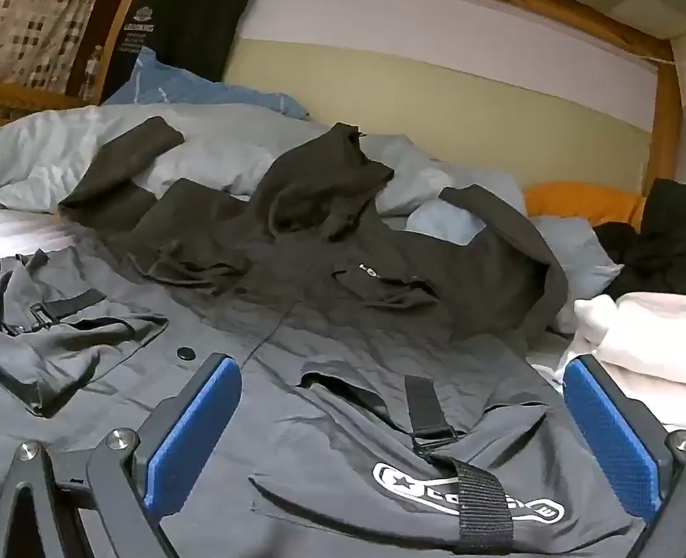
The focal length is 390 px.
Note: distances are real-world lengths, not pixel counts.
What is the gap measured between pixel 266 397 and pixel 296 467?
8.1 centimetres

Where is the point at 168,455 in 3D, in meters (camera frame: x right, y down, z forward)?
(-0.040, 0.039, 0.073)

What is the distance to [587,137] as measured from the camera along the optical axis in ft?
3.238

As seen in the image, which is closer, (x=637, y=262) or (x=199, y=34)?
(x=637, y=262)

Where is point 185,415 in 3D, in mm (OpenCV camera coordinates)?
(-39, 33, 85)

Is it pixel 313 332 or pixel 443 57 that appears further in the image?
pixel 443 57

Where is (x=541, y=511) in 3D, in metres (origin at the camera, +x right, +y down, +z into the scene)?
(0.095, 0.123, 0.154)

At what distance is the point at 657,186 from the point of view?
53.4 centimetres

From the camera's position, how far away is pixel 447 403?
0.289 metres

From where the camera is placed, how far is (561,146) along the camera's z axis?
1008mm

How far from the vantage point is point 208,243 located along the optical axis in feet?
1.893

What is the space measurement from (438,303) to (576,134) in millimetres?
945

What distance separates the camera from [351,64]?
41.55 inches

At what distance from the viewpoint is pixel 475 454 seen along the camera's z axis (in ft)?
0.692

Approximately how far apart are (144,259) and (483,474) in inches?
18.50

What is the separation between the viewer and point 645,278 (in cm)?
47.9

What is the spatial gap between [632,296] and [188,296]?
1.692 feet

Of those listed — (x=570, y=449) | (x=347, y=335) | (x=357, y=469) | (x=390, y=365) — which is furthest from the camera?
(x=347, y=335)

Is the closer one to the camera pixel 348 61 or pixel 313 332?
pixel 313 332

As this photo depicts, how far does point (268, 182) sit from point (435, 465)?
603mm

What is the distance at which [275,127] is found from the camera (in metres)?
0.830

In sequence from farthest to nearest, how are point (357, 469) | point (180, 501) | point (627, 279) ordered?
point (627, 279)
point (357, 469)
point (180, 501)

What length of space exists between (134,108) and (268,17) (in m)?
0.587
